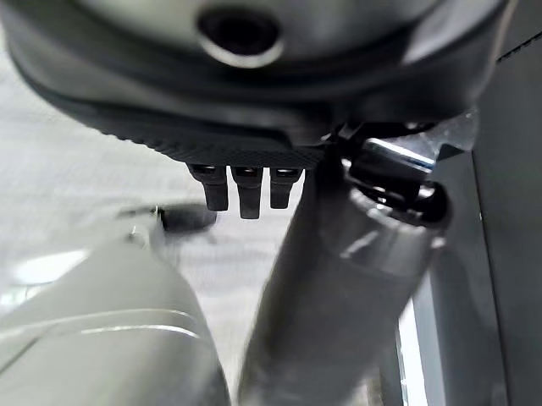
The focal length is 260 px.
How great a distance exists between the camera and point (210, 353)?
0.149 meters

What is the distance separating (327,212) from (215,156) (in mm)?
41

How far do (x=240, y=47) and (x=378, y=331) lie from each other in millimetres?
73

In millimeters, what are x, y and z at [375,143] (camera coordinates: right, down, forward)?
(22, -16, 60)

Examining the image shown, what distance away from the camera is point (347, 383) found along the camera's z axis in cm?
8.1

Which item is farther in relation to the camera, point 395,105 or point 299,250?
point 299,250

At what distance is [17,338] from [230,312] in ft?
1.490

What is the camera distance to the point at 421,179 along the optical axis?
63 millimetres

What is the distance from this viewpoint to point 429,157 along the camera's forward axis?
0.061m

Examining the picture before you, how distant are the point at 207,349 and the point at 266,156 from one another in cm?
12.5

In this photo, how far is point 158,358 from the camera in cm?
12.3

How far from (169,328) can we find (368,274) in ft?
0.409

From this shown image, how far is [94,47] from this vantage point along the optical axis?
0.042 metres

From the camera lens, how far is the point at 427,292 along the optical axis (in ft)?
1.812

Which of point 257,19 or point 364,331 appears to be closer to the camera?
point 257,19

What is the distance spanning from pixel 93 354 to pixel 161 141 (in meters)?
0.114

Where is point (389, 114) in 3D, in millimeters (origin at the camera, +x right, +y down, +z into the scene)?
(23, -21, 55)

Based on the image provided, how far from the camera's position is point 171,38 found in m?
0.041

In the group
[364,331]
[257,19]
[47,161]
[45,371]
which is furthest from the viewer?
[47,161]

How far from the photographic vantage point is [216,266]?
56.0 centimetres

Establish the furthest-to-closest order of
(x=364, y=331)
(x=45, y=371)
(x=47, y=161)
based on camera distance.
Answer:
(x=47, y=161), (x=45, y=371), (x=364, y=331)

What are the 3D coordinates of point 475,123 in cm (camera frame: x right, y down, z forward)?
(4.7, -2.2, 6.3)

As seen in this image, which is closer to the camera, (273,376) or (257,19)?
(257,19)
